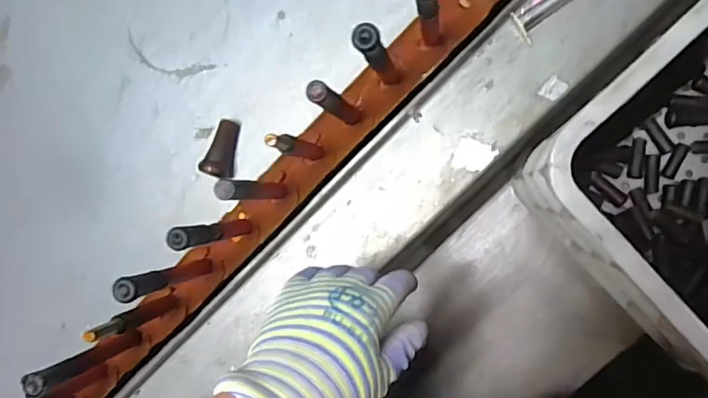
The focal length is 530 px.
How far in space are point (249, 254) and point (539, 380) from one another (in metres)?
0.416

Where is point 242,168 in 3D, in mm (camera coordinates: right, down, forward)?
(-112, -30, 549)

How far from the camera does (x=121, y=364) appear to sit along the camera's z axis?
55.3 cm

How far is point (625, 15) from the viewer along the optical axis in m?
0.483

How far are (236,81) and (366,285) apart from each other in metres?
0.280

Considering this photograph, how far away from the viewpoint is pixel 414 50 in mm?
495

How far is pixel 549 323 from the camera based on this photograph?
0.662 m

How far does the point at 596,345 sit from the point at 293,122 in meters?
0.471

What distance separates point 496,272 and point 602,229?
0.306 meters

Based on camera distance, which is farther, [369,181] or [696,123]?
[696,123]

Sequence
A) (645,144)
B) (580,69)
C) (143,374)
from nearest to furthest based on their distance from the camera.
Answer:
(580,69) < (143,374) < (645,144)

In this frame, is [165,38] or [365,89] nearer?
[365,89]

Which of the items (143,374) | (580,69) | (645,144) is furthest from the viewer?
(645,144)

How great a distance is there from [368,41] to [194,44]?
0.270 metres

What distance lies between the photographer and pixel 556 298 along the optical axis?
662mm

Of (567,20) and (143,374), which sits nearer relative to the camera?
(567,20)

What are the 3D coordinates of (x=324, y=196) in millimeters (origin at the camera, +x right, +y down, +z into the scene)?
(-29, -1, 541)

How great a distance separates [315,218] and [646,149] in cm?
40.6

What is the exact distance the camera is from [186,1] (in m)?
0.561

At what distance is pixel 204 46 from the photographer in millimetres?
560

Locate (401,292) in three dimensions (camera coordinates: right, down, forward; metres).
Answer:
(0.035, 0.069, 0.387)

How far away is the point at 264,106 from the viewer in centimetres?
54.6

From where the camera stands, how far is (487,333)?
0.686 metres
